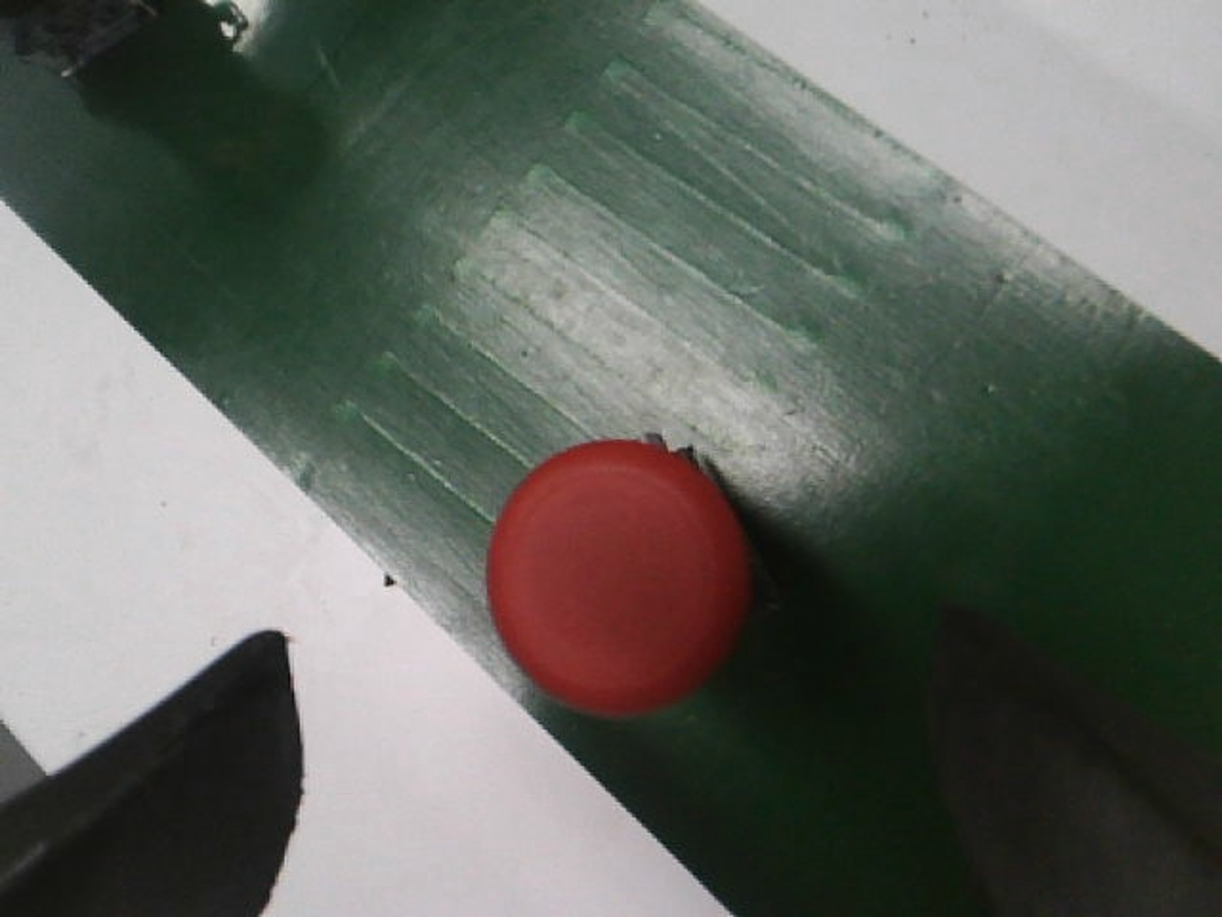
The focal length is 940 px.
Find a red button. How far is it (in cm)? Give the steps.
Location: (617, 558)
Edges: (618, 442), (618, 713)
Apparent span = 713 - 442 = 271 px
Real span ≈ 4.2 cm
Distance = focal length × real span / apparent span = 940 × 4.2 / 271 = 14.6 cm
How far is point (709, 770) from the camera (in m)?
0.199
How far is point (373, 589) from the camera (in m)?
0.297
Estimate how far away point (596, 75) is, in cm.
21.9
